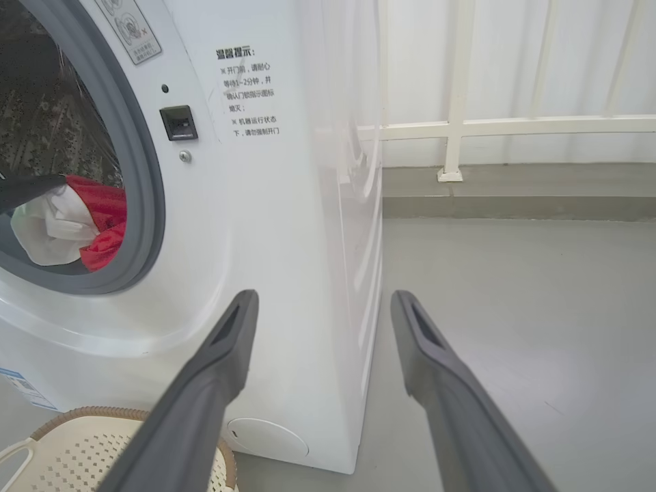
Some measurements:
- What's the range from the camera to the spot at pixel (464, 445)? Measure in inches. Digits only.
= 2.4
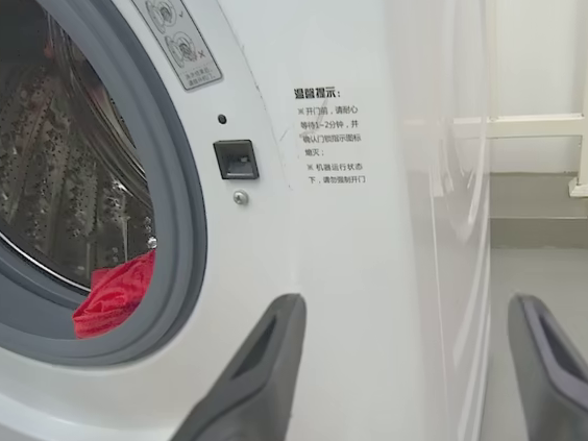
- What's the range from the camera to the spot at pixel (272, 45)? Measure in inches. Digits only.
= 9.3
